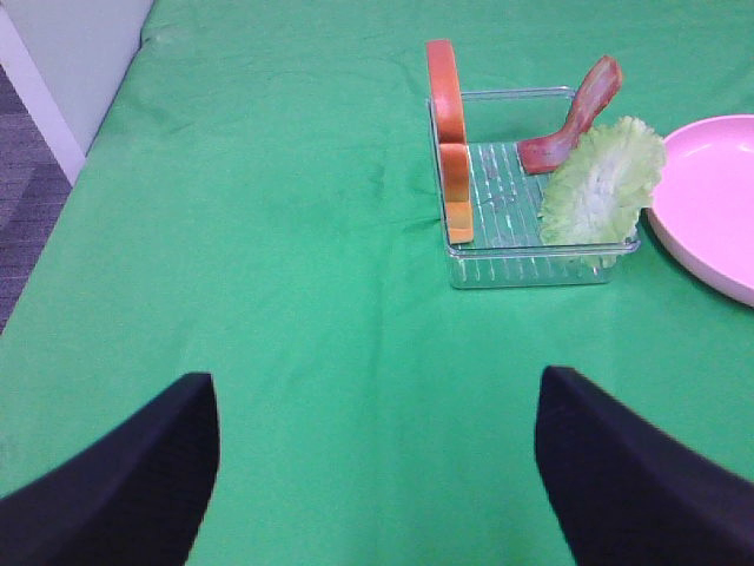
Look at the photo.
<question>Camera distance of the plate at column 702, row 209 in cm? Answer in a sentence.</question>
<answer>The plate at column 702, row 209 sits about 47.5 cm away.</answer>
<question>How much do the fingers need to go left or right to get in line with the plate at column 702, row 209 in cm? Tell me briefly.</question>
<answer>27.1 cm to the right, approximately.</answer>
